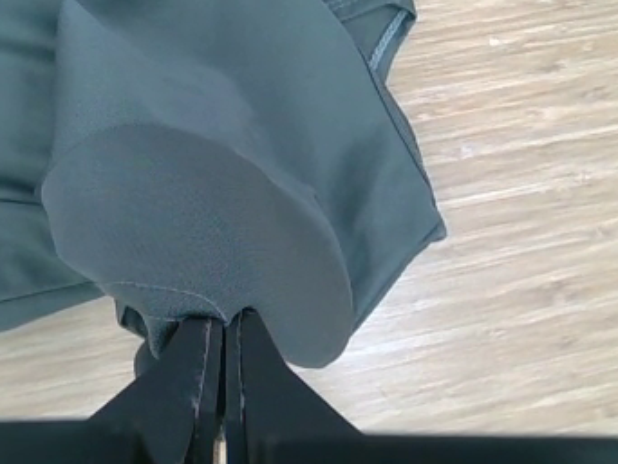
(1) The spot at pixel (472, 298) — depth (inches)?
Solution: Looks like 13.9 inches.
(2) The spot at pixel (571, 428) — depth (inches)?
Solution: Looks like 14.4 inches.
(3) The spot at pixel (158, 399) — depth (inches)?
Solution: Looks like 3.6 inches.
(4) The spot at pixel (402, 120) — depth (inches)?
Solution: Looks like 12.7 inches.
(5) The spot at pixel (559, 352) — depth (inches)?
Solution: Looks like 14.3 inches.
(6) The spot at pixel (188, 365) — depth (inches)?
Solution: Looks like 4.2 inches.
